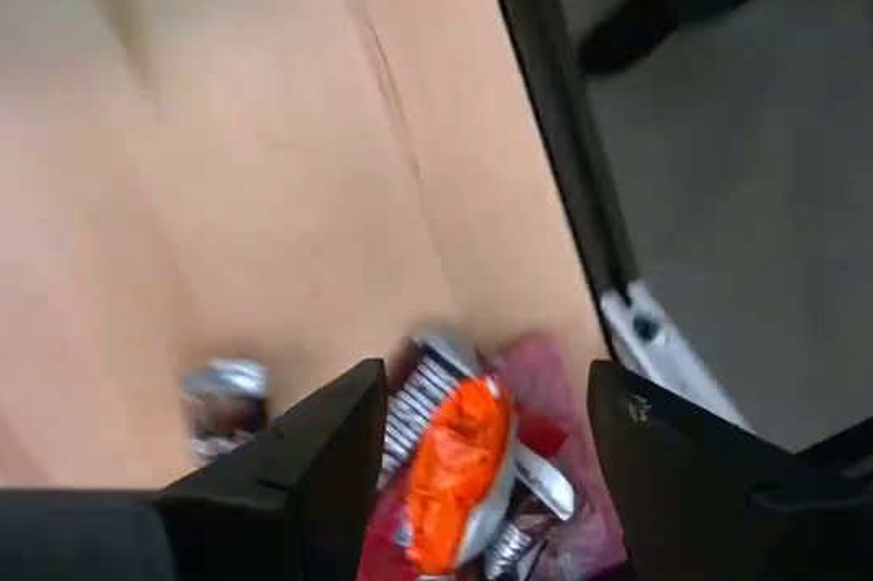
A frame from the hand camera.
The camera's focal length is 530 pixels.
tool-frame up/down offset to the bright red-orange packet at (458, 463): down 2.4 inches
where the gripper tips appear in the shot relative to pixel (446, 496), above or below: above
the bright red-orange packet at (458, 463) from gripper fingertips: 3.3 inches
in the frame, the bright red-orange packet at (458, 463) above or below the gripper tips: below
